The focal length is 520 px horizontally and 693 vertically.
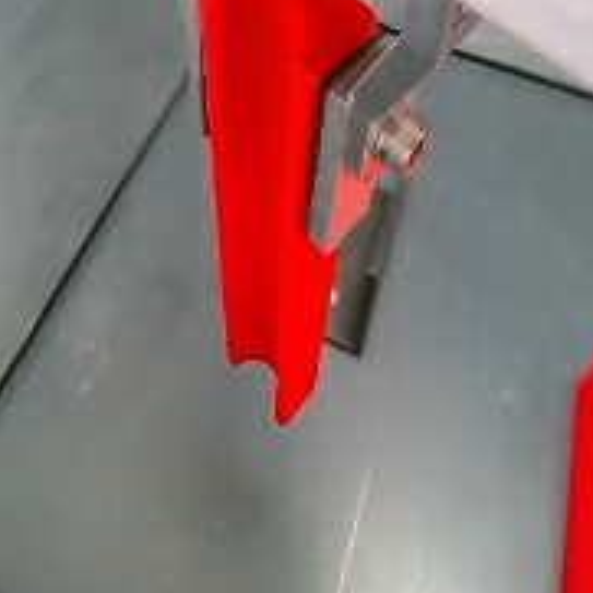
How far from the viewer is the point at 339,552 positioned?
1.046 ft

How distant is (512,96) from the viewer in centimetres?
50.3

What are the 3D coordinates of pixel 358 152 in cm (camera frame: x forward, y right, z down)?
(11.7, 1.4, -2.5)

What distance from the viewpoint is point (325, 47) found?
11.5 cm

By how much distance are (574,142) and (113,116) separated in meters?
0.410

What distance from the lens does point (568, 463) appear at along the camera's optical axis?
351 millimetres

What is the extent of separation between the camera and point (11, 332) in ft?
1.147

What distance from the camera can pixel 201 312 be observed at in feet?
1.264

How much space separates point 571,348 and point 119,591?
0.329 meters

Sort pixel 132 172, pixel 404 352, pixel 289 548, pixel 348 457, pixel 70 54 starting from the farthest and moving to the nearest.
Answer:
pixel 132 172 → pixel 70 54 → pixel 404 352 → pixel 348 457 → pixel 289 548

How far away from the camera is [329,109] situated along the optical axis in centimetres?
11.4

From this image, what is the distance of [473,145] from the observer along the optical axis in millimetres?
471

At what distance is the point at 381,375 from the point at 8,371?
0.269 m

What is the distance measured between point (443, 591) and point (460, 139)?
293 millimetres

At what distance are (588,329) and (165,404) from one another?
1.008 feet

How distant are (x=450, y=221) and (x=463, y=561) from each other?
7.94 inches

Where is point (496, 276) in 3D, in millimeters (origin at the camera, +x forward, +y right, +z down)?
(411, 152, -12)

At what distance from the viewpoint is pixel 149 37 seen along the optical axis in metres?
0.464

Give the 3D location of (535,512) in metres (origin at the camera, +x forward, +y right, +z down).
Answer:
(0.336, 0.146, 0.099)

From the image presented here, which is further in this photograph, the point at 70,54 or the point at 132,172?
the point at 132,172

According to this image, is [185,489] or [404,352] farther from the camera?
[404,352]

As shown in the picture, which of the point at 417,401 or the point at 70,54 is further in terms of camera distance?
the point at 70,54

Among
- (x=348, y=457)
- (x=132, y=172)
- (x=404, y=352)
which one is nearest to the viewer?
(x=348, y=457)
